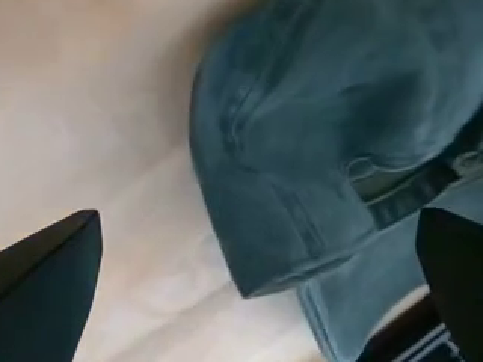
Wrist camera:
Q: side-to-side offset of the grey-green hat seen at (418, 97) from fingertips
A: The horizontal offset in the image from the tool tip to the grey-green hat seen at (418, 97) is 64 millimeters to the right.
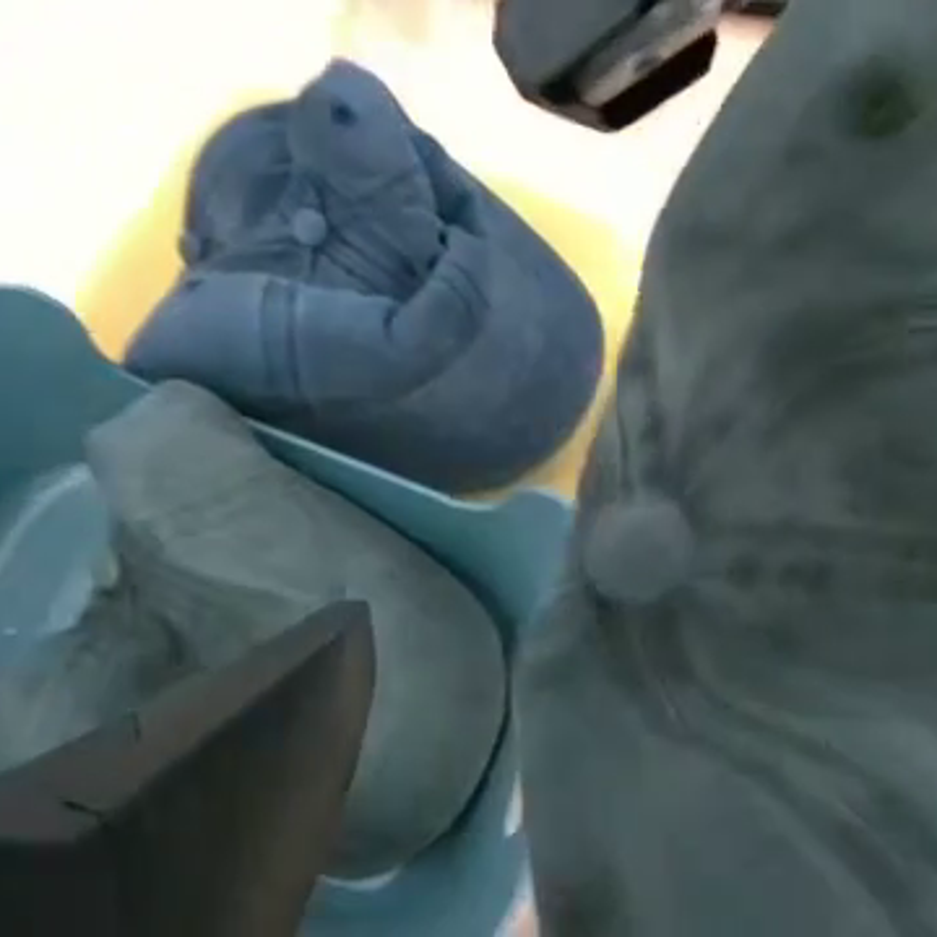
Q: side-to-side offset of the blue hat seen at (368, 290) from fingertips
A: The horizontal offset in the image from the tool tip to the blue hat seen at (368, 290) is 103 millimeters to the left.
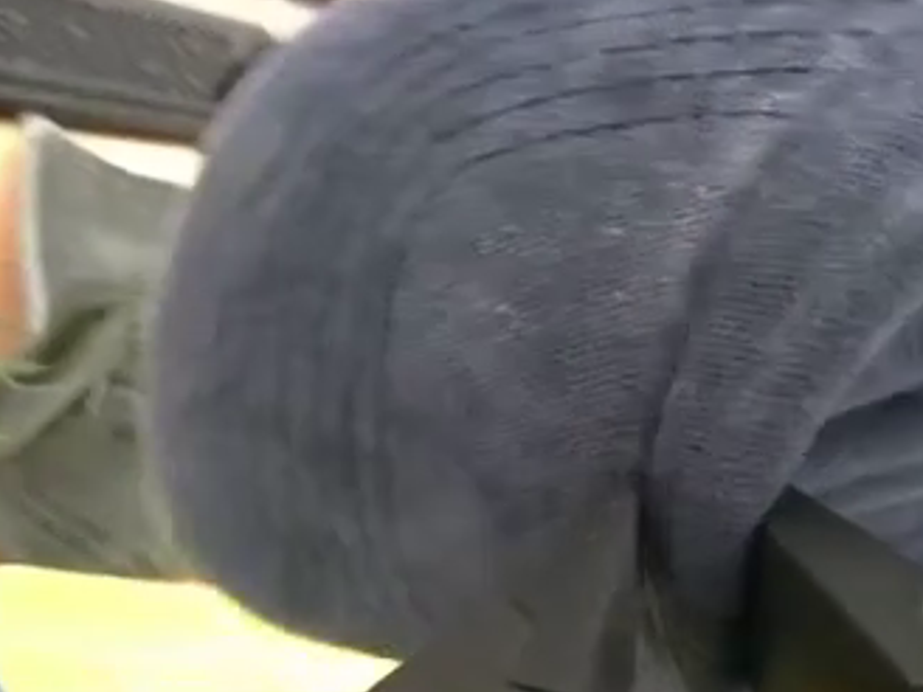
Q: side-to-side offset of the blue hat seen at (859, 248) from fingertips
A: The horizontal offset in the image from the tool tip to the blue hat seen at (859, 248) is 17 millimeters to the right.
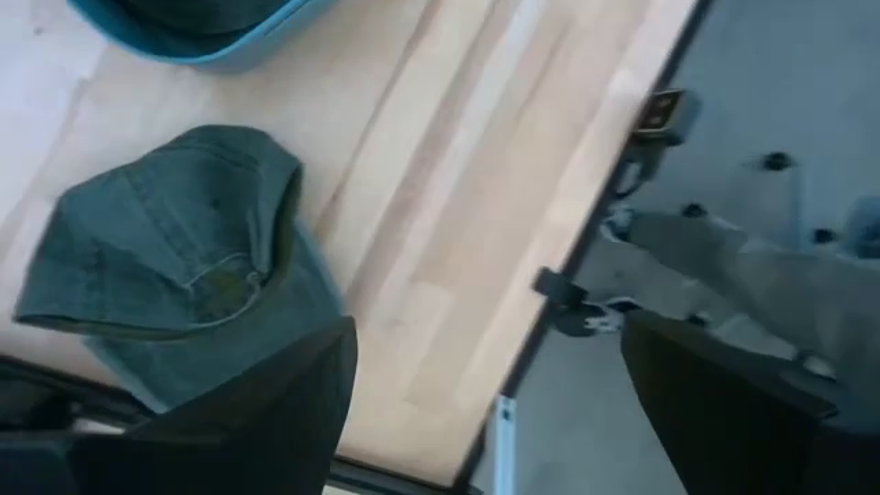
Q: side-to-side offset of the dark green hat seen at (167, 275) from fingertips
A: The horizontal offset in the image from the tool tip to the dark green hat seen at (167, 275) is 213 millimeters to the left.
